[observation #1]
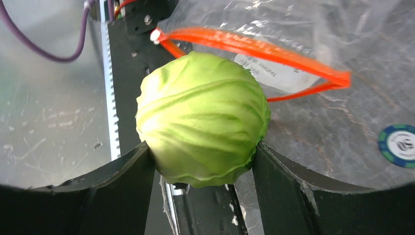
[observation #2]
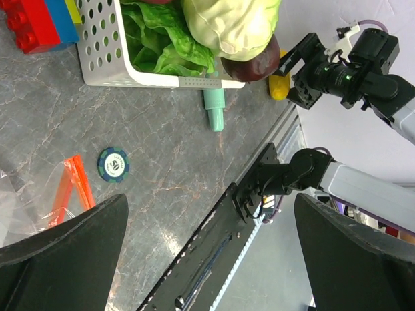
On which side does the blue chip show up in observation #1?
Right
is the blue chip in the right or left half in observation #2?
Left
